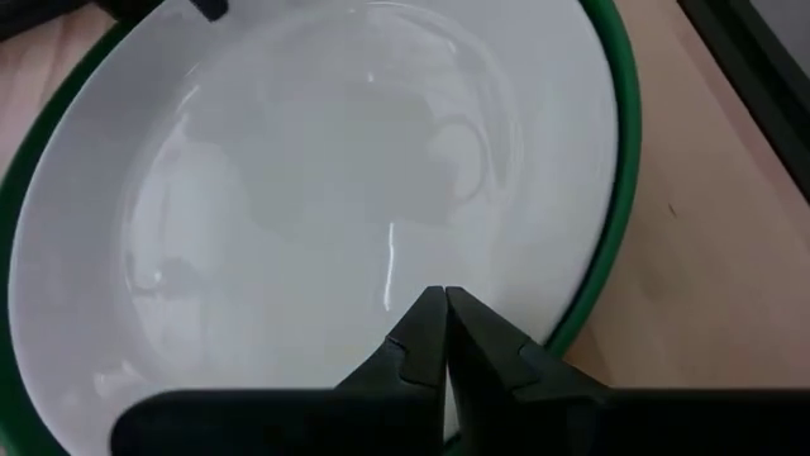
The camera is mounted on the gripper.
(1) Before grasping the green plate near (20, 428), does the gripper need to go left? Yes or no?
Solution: yes
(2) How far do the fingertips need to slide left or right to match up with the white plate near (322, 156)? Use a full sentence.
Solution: The off-center distance of the white plate near (322, 156) from the gripper centerline is 4.4 centimeters to the left.
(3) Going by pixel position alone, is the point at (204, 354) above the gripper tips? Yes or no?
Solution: No.
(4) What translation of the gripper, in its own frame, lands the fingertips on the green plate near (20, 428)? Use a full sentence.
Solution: In gripper coordinates, the offset from the fingertips to the green plate near (20, 428) is 14.4 centimeters to the left, 5.7 centimeters down and 1.2 centimeters forward.
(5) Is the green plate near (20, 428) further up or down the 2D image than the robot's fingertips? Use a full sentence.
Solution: The green plate near (20, 428) is further down in the 2D image.
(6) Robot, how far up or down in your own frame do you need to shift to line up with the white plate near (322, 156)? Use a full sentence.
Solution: Relative to where the jaws point in the wrist view, the white plate near (322, 156) is 2.8 centimeters up.
